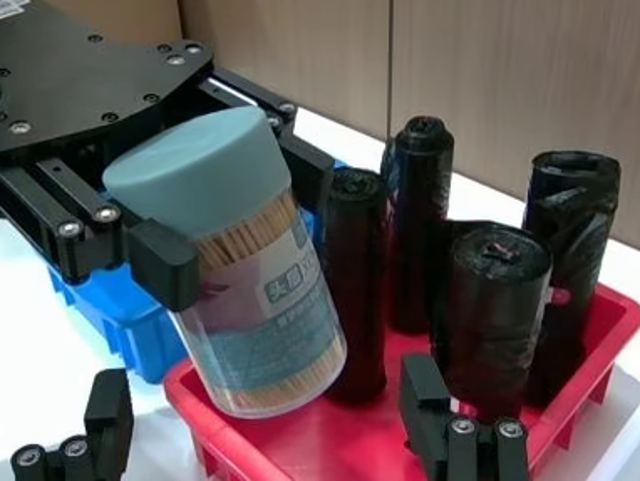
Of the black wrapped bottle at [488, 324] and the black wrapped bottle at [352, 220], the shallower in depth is the black wrapped bottle at [488, 324].
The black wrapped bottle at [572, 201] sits fourteen inches from the camera.
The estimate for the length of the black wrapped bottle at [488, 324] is four inches.
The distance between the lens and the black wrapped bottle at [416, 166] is sixteen inches.
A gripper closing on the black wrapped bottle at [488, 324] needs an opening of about two inches.
